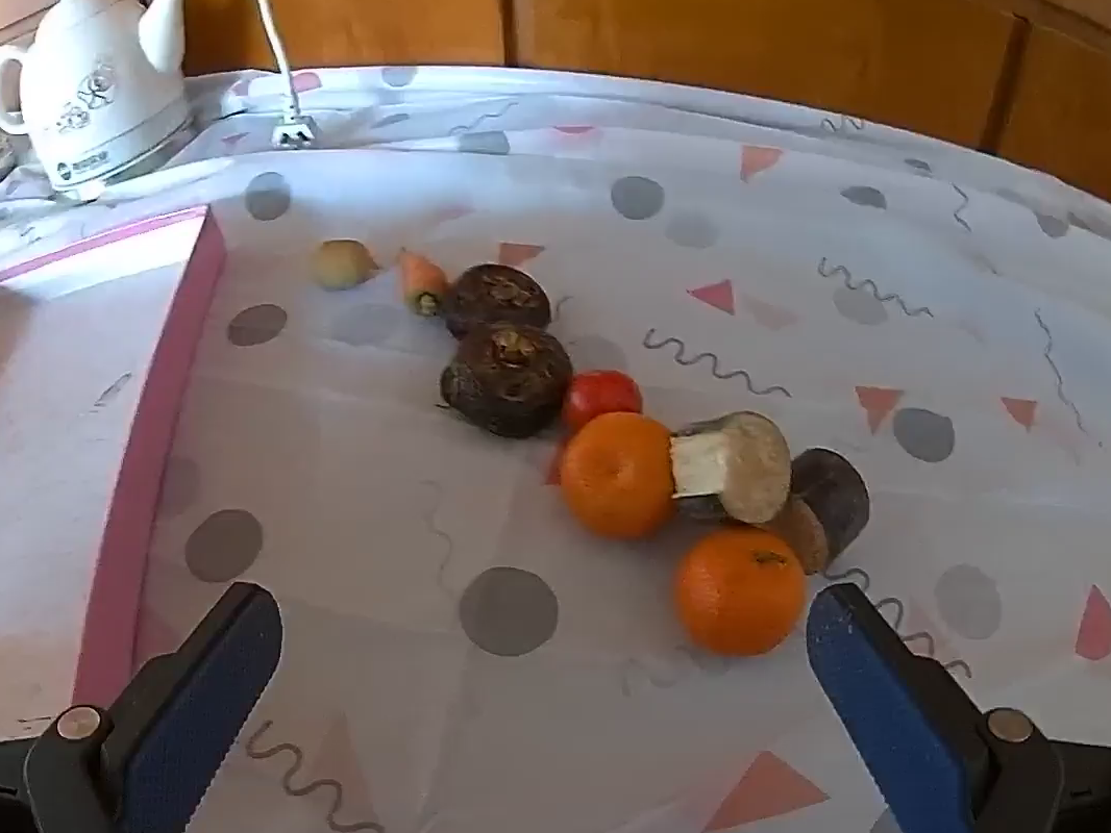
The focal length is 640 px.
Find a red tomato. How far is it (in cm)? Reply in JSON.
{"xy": [599, 390], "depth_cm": 23.1}
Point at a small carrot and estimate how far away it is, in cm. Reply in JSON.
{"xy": [420, 278], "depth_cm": 29.0}
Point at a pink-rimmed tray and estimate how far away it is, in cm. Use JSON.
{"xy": [38, 603], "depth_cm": 18.0}
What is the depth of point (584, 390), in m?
0.232
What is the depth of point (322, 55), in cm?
48.6
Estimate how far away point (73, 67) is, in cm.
35.6
